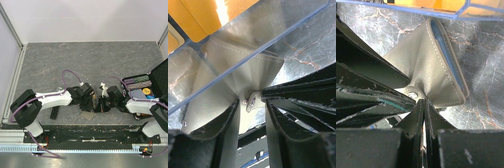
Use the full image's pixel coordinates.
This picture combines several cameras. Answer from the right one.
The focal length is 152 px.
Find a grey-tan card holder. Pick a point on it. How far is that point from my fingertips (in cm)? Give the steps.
Where the fingertips would meet: pixel (424, 101), depth ≈ 14.9 cm
Grey-tan card holder: pixel (432, 67), depth ≈ 13.1 cm
Forward = object depth - fingertip depth = 13.1 - 14.9 = -1.8 cm
Right of the fingertips ≈ 0.7 cm
Down from the fingertips ≈ -3.2 cm
Straight-line distance = √(forward² + right² + down²) = √((-1.8)² + 0.7² + (-3.2)²) = 3.7 cm
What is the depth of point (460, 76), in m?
0.130
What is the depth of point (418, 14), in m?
0.147
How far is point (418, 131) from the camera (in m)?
0.072
